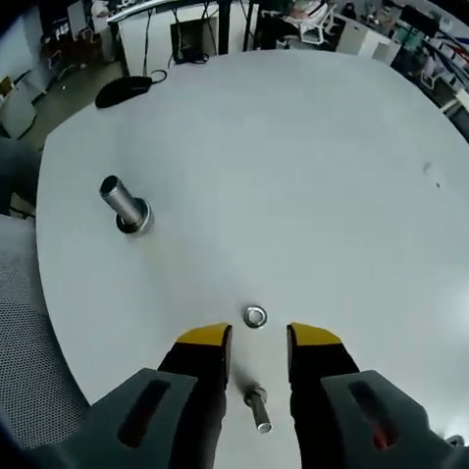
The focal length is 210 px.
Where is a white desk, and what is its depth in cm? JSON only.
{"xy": [334, 174], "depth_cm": 22.4}
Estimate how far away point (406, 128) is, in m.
0.30
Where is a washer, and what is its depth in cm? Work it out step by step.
Position in the image: (255, 316)
Edges: (242, 316), (267, 316)
Size in pixels = 267 − 242 = 25 px
True size ≈ 2.0 cm
Depth = focal length × true size ÷ size in pixels = 210 × 2.0 ÷ 25 = 16.8 cm
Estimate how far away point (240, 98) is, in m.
0.26
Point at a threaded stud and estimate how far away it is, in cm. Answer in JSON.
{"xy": [257, 407], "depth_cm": 11.0}
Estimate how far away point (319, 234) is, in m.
0.20
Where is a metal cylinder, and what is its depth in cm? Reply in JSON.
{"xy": [125, 205], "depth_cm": 14.1}
